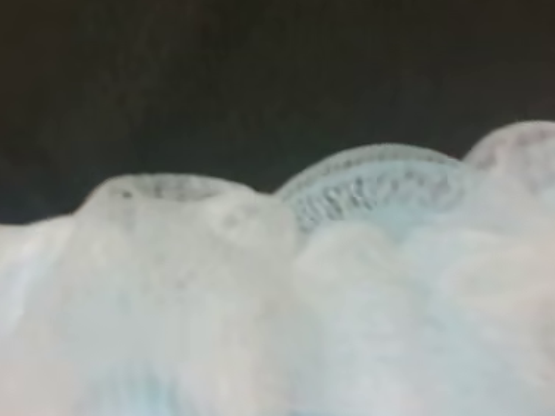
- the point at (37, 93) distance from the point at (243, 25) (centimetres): 4.8
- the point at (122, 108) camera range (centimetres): 19.8
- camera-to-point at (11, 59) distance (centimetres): 19.6
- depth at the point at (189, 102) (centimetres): 19.9
